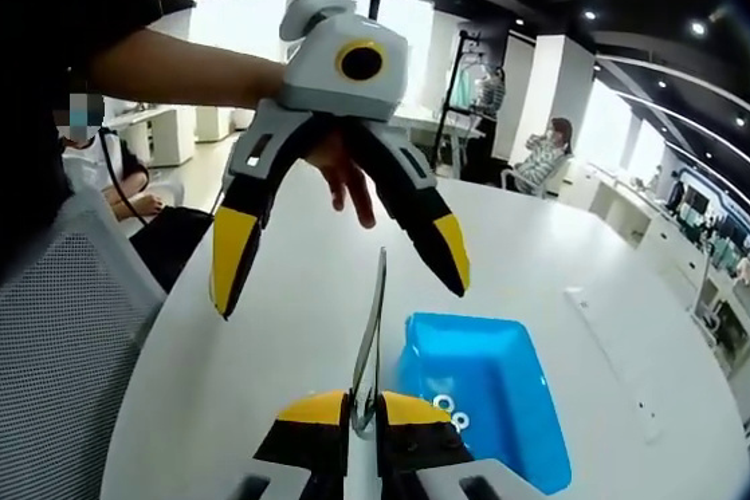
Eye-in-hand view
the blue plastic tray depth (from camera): 9.9 in
